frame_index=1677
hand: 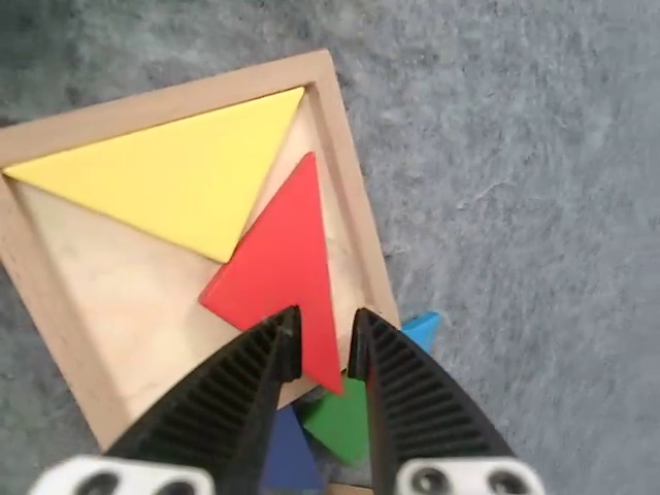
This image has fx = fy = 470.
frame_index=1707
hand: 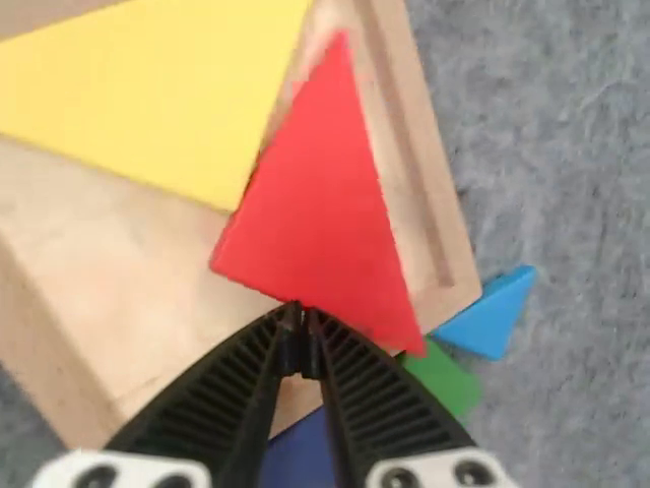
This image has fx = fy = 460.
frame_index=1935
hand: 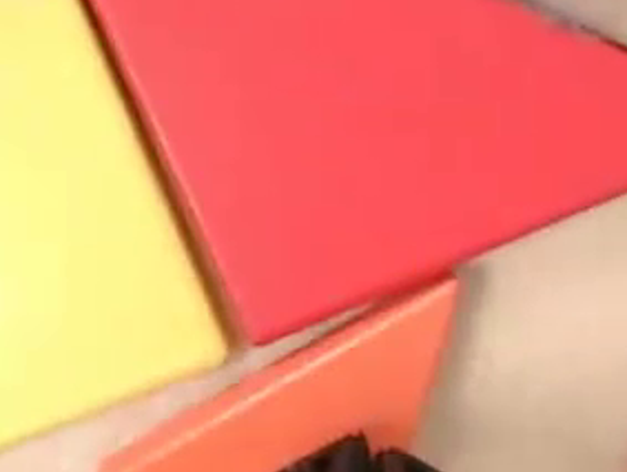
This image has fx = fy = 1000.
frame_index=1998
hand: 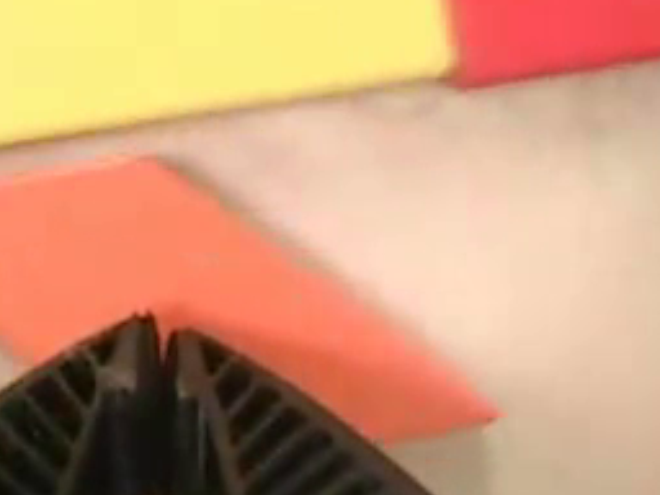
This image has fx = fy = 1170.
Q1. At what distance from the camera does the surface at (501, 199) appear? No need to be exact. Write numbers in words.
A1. Five inches

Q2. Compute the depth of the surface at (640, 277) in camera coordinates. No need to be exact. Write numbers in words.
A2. Six inches

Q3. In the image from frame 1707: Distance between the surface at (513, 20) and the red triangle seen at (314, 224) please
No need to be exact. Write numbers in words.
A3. Four inches

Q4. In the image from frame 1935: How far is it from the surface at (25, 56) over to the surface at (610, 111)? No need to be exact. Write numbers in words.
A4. Three inches

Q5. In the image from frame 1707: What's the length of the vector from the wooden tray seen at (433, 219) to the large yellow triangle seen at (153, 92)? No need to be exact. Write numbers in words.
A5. Three inches

